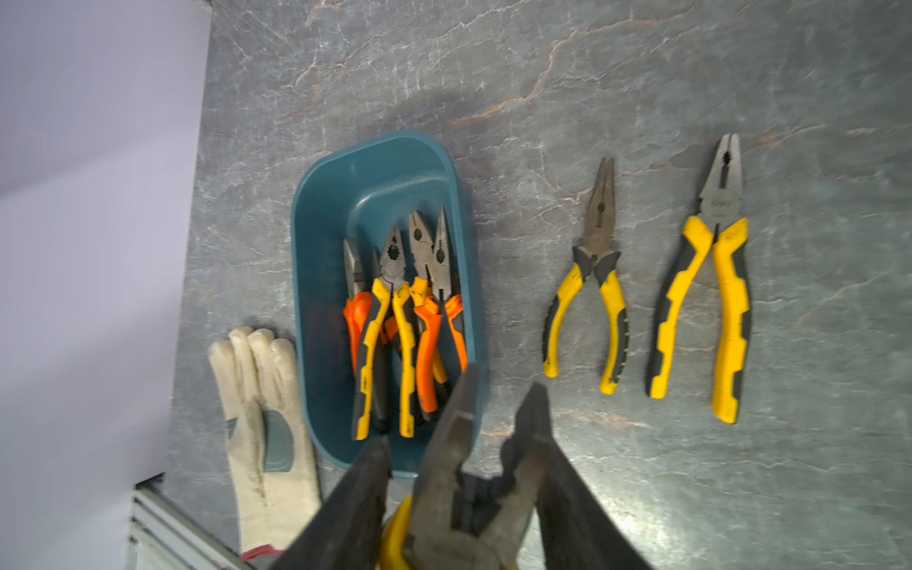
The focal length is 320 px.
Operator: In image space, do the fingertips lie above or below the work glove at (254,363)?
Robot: below
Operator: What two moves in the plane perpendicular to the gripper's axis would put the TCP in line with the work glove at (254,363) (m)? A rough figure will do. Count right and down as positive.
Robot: (-0.24, 0.17)
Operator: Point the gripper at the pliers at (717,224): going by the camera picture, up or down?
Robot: up
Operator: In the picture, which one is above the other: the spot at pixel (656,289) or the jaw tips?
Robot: the spot at pixel (656,289)
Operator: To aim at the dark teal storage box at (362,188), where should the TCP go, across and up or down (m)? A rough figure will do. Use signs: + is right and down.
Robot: (-0.10, -0.02)
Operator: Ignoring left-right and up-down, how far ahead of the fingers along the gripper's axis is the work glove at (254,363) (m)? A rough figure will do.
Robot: 0.23
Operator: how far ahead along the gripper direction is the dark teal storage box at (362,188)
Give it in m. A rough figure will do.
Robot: 0.26
